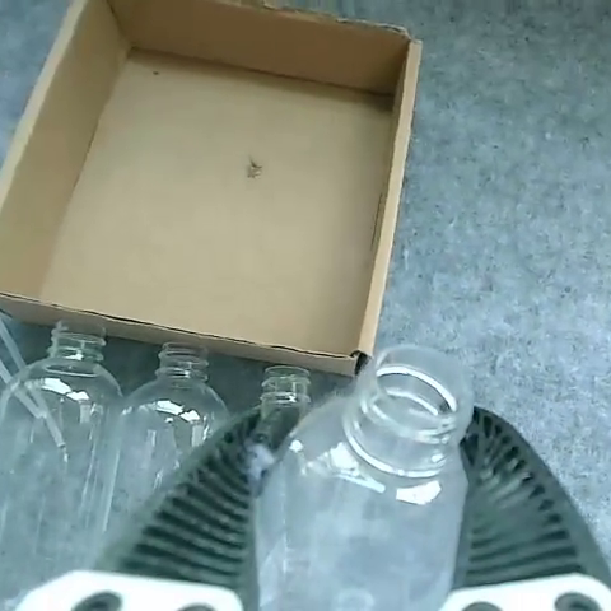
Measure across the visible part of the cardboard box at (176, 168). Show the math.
Real span ≈ 15.5 cm
Endpoints: (12, 141), (398, 205)
Span in the image = √((398 - 12)² + (205 - 141)²) = 391 px
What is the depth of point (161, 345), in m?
0.25
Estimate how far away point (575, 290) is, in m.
0.28
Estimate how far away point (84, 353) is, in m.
0.23
